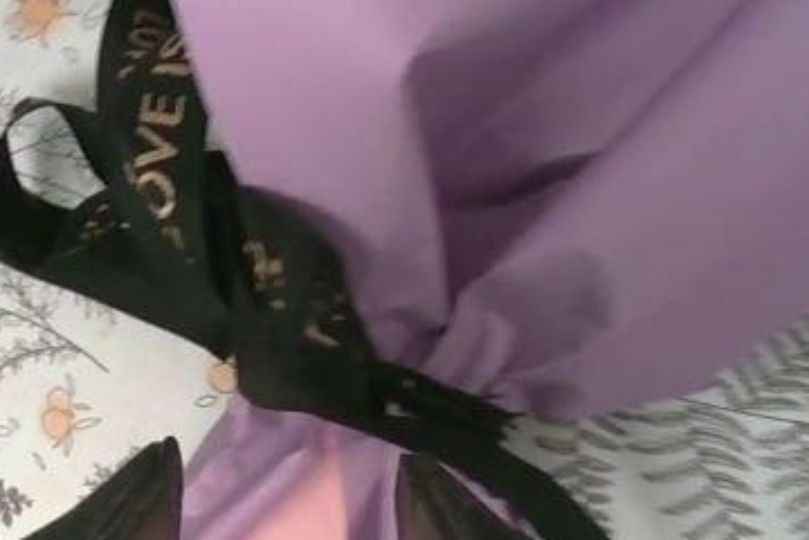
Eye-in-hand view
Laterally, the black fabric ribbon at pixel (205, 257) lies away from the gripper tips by 2.0cm left.
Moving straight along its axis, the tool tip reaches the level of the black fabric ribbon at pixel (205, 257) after 6.7cm.
